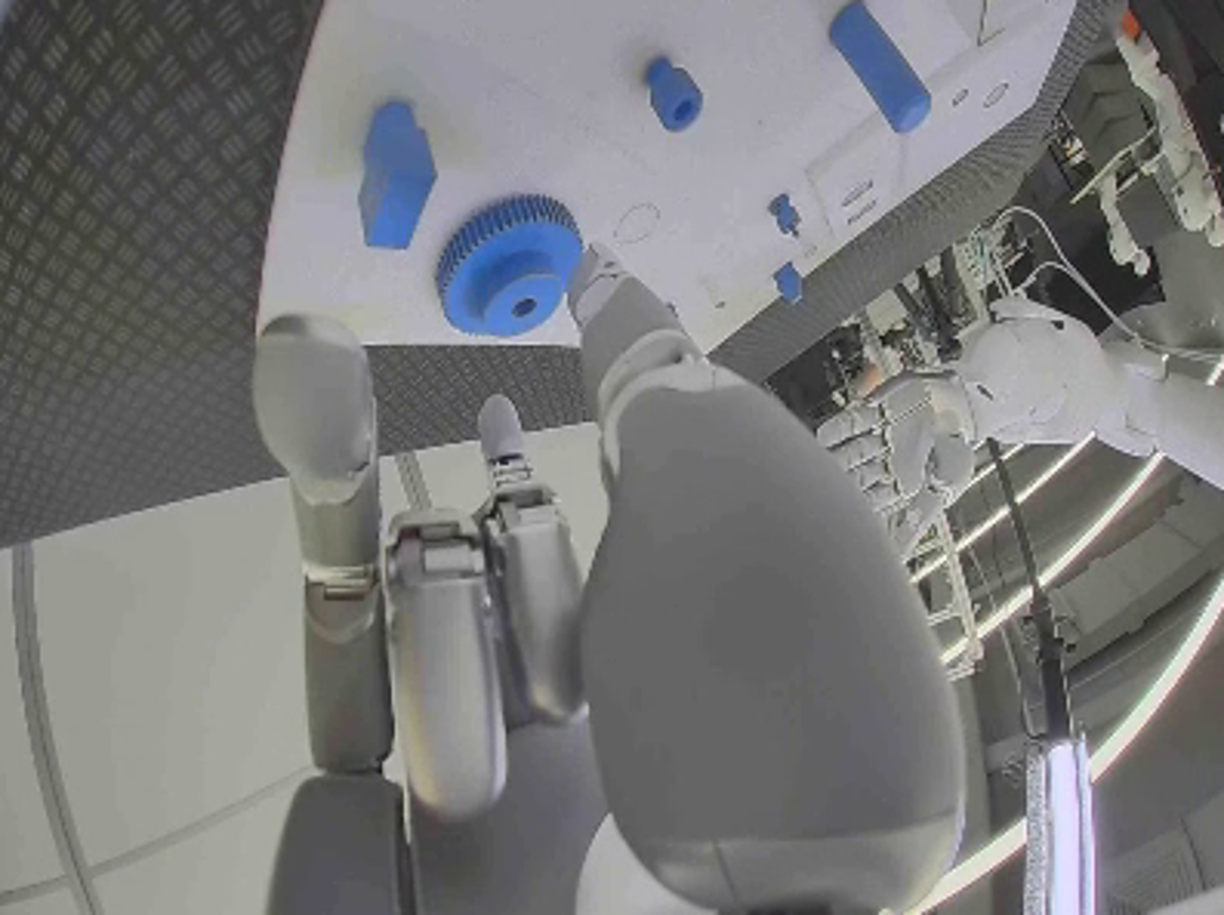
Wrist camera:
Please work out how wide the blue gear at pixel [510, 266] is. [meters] about 0.056 m
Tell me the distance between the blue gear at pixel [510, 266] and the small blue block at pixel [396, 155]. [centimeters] about 6.4 cm
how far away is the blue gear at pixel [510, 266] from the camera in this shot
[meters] about 0.140 m
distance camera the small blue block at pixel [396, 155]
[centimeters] about 7.8 cm
